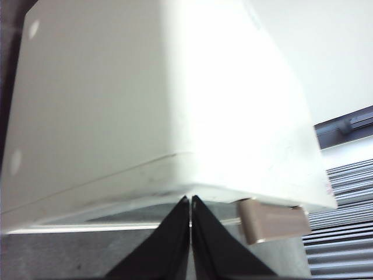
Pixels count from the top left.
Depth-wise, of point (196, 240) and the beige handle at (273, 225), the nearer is point (196, 240).
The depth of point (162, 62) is 12.5 centimeters.
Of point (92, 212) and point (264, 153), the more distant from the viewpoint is point (264, 153).
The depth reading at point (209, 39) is 15.7 centimeters.
